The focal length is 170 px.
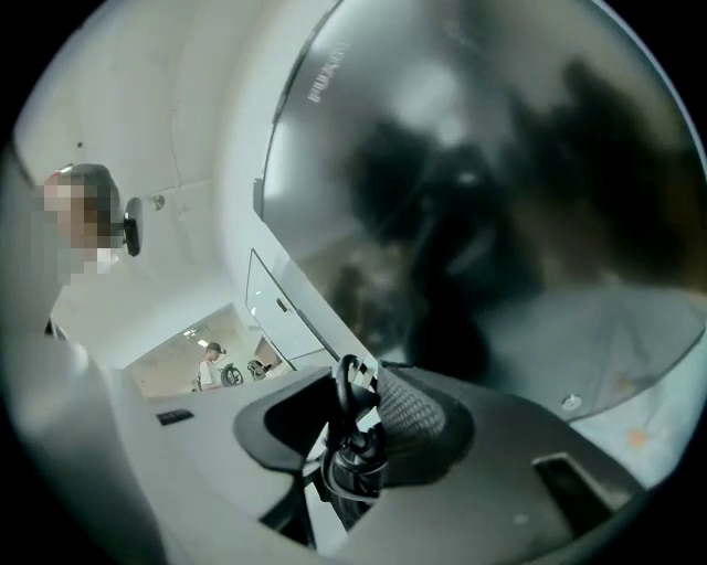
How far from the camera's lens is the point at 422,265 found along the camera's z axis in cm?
11.2

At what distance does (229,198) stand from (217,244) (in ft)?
4.355

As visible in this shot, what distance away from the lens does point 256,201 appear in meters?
0.201

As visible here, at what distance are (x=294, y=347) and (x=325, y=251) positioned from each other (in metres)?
1.546

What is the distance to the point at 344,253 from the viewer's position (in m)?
0.153

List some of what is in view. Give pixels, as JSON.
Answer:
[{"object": "thin black power cord", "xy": [349, 417]}]

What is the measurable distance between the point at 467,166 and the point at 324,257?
145 millimetres

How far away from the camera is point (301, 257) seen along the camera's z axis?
20.2cm

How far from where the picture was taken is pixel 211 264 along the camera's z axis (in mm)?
2453

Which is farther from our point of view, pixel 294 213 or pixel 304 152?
pixel 294 213

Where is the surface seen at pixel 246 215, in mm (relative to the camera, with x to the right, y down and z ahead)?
(-942, -554, 1251)

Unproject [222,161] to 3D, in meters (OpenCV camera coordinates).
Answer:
(-1.295, -1.154, 1.164)

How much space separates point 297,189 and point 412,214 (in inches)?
4.47

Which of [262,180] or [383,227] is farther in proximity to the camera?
[262,180]

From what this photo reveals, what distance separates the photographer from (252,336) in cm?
311.3

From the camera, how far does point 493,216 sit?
72mm

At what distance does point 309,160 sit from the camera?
0.121 meters

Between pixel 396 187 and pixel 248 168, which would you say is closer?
pixel 396 187
